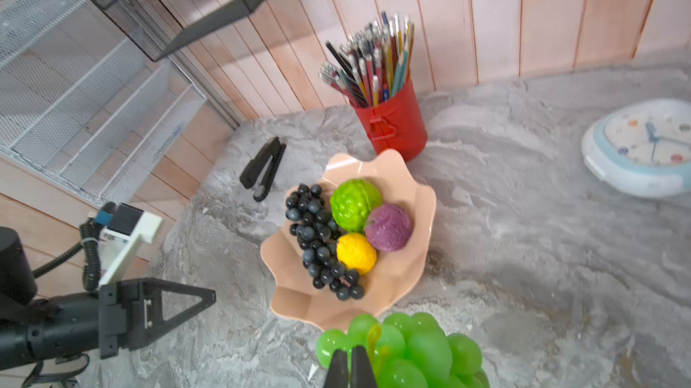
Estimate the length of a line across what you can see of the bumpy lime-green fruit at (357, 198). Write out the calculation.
Real span ≈ 6.8 cm
Edge pixels: (338, 225), (369, 182)
Apparent span = √((369 - 338)² + (225 - 182)²) = 53 px
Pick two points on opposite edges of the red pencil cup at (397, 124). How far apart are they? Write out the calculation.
Real span ≈ 8.4 cm
Edge pixels: (369, 139), (420, 113)
Apparent span = √((420 - 369)² + (139 - 113)²) = 57 px
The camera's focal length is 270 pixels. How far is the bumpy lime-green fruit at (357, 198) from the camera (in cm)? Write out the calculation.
Depth = focal length × real span / apparent span = 270 × 6.8 / 53 = 34.6 cm
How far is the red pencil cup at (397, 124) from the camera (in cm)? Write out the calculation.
Depth = focal length × real span / apparent span = 270 × 8.4 / 57 = 39.8 cm
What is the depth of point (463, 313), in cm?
29.9
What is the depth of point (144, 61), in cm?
66.2
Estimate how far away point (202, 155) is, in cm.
82.5
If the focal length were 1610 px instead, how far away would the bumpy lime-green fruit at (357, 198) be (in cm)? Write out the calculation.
Depth = focal length × real span / apparent span = 1610 × 6.8 / 53 = 206.6 cm
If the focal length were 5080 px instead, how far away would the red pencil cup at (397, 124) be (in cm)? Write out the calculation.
Depth = focal length × real span / apparent span = 5080 × 8.4 / 57 = 748.6 cm
